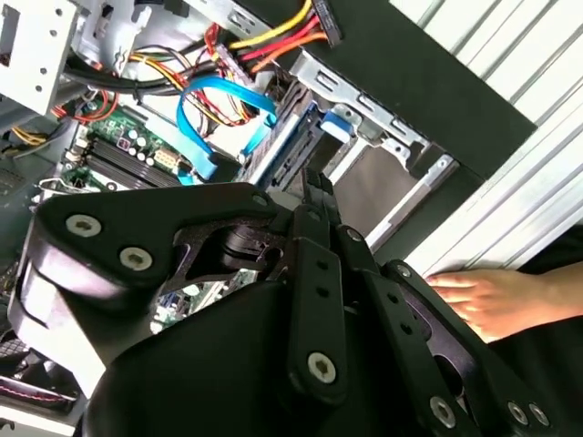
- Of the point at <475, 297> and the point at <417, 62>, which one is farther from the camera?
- the point at <475, 297>
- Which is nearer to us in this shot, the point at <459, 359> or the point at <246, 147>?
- the point at <459, 359>
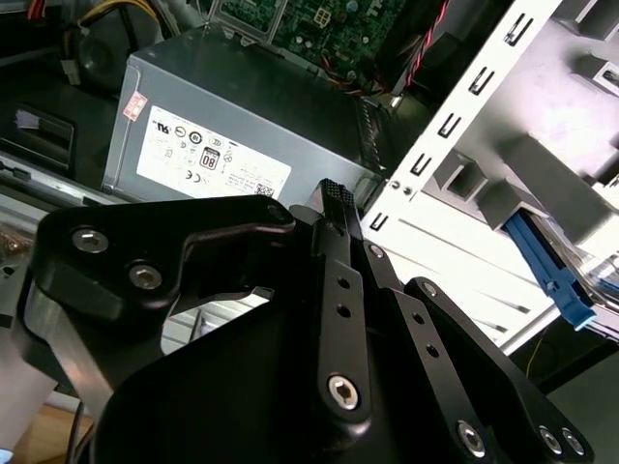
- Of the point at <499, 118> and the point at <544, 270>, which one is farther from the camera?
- the point at <499, 118>
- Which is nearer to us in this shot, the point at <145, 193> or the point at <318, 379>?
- the point at <318, 379>
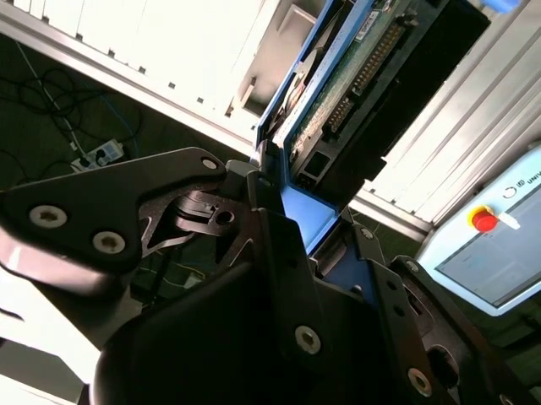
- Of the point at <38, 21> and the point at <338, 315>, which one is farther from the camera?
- the point at <38, 21>
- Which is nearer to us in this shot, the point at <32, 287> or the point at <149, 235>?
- the point at <32, 287>
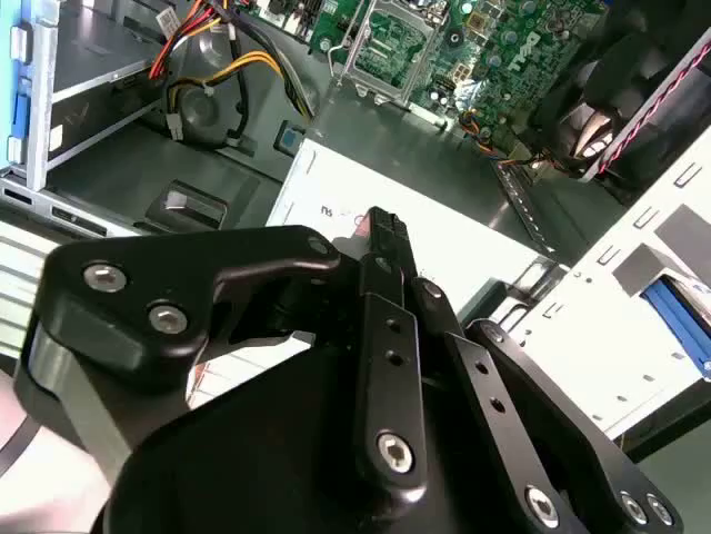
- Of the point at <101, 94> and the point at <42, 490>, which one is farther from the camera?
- the point at <42, 490>
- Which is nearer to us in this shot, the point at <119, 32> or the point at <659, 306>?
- the point at <119, 32>
